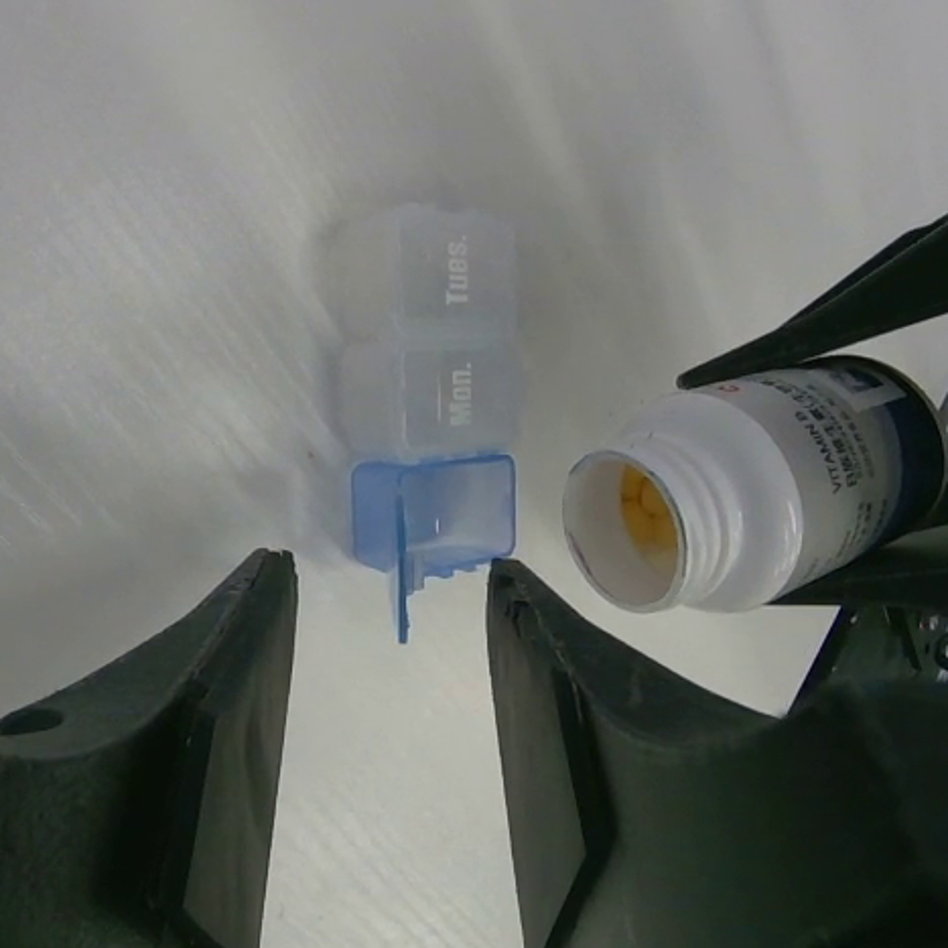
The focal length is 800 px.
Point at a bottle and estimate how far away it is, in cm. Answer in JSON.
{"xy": [752, 486], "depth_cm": 15.8}
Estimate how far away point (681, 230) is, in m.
0.278
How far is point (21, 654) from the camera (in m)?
0.153
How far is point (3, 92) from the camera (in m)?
0.144
